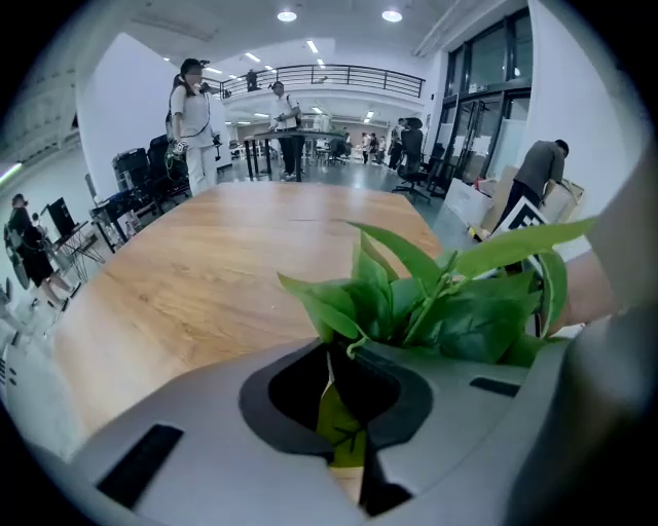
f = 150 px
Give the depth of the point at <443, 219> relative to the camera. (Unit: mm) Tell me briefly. The estimated depth of the point at <443, 219> from the camera is 2003mm.
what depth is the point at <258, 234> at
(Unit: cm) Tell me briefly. The estimated depth of the point at <258, 234> from the camera is 34.8cm.
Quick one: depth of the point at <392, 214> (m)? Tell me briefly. The point at <392, 214> sits 0.509m from the camera.
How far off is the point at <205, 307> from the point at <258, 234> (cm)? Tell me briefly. The point at <258, 234> and the point at <205, 307> are 20.7cm apart.
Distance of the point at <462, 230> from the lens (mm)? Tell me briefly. The z-distance from the camera to the point at <462, 230> is 1821mm.
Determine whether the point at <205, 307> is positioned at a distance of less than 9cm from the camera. No.
